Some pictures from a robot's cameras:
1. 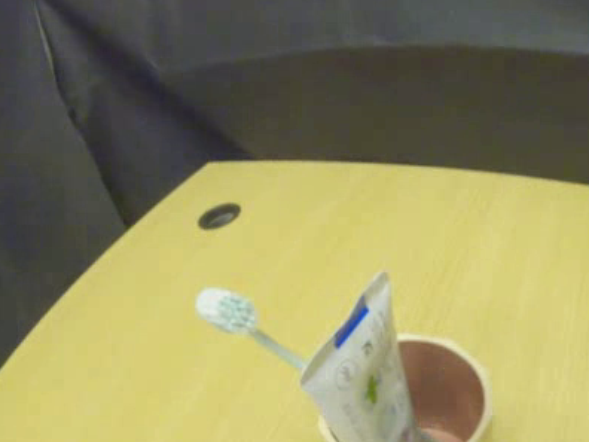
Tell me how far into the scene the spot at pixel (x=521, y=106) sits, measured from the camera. 420 mm.
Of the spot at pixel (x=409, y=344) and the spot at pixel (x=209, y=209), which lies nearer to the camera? The spot at pixel (x=409, y=344).
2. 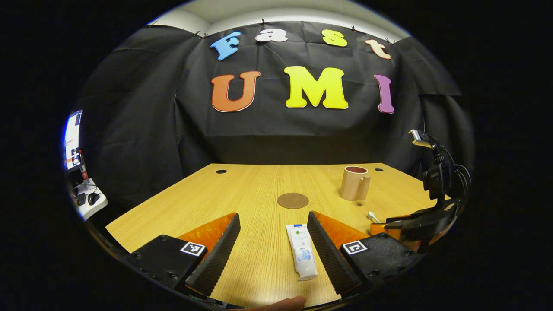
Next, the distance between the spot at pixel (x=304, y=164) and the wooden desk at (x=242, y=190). 404 mm.
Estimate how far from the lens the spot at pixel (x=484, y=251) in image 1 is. 392 mm.
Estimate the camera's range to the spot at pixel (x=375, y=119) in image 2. 615 mm.
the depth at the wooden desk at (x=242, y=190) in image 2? 427 mm.
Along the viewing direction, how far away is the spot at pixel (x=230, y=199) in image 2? 365 mm.
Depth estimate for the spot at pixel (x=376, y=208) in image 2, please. 279 mm.
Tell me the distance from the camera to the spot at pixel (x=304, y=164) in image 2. 721 mm.
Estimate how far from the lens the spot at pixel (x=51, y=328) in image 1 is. 478 mm.
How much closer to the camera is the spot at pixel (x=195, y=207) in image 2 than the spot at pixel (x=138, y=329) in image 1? 120 mm.
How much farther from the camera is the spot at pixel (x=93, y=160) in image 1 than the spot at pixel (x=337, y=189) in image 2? 395 mm.
